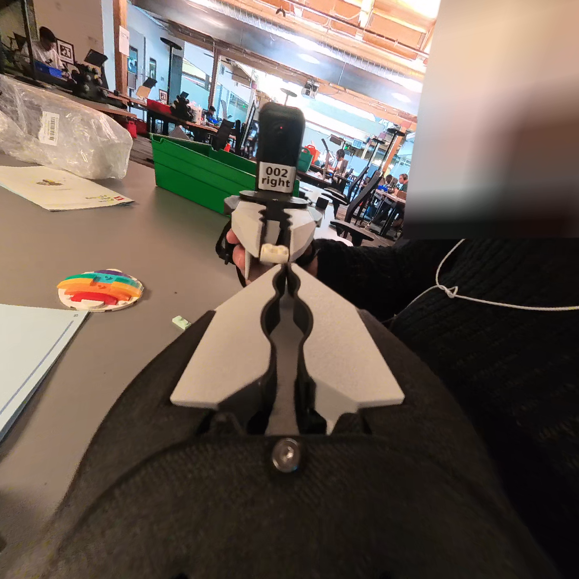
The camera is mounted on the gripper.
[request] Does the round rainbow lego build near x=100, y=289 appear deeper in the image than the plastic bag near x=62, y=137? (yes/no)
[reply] No.
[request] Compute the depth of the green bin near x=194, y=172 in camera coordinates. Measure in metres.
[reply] 0.506 m.
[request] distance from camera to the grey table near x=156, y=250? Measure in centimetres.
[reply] 32.7 cm.
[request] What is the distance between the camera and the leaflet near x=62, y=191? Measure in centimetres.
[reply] 37.9 cm.
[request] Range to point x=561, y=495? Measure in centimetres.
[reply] 11.4 cm.
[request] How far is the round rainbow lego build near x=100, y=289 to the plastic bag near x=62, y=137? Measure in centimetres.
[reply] 37.3 cm.
